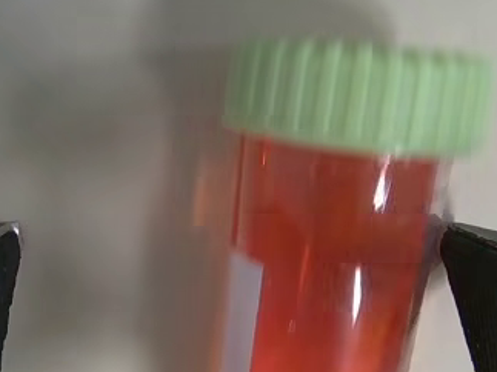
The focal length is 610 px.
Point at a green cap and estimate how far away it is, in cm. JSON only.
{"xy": [317, 93], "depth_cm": 7.8}
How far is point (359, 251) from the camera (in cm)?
8.4
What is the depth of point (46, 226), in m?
0.104
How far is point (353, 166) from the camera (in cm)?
8.2
